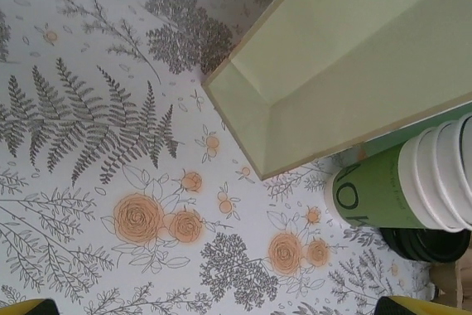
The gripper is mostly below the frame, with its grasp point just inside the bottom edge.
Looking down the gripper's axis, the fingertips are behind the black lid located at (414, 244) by 21.4 cm.
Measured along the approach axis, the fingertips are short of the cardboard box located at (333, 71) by 14.4 cm.
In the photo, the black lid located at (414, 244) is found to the right of the gripper.
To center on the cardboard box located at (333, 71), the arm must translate right.
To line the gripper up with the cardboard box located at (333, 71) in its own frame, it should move 7.5 cm right and 5.3 cm up.
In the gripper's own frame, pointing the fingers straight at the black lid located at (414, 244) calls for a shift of 21.5 cm right and 12.4 cm down.
